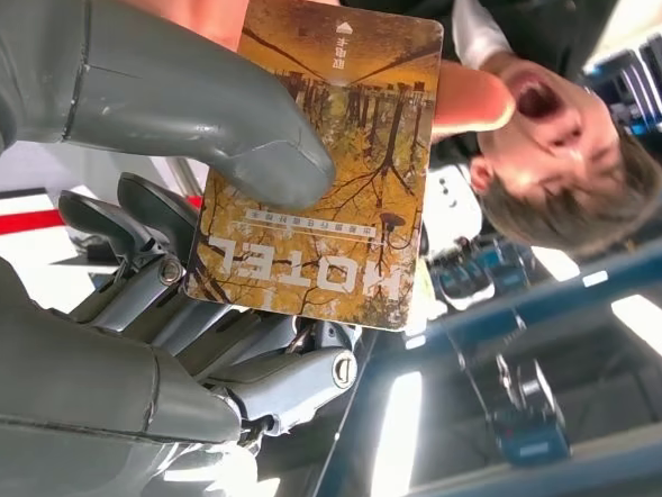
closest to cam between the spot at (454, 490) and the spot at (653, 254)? The spot at (454, 490) is nearer.
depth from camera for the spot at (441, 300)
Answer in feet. The depth is 7.1 feet.
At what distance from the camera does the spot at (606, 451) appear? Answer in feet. Maybe 6.4 feet.
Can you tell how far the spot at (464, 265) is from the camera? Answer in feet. I'd estimate 7.1 feet.
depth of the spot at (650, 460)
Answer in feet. Somewhere near 6.2 feet.
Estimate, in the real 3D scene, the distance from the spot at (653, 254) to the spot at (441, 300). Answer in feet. Straight line: 6.6 feet.
